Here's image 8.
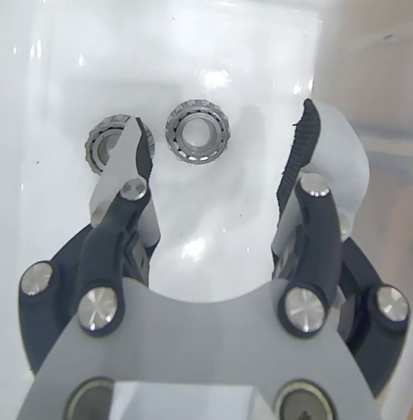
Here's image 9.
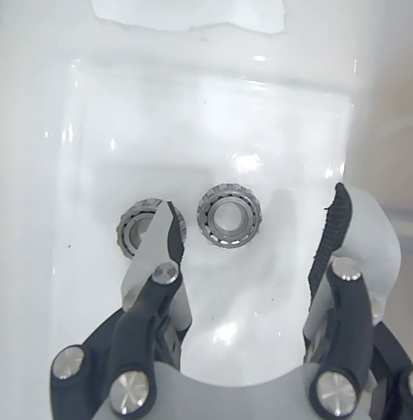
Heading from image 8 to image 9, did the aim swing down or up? up
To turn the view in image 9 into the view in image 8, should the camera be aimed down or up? down
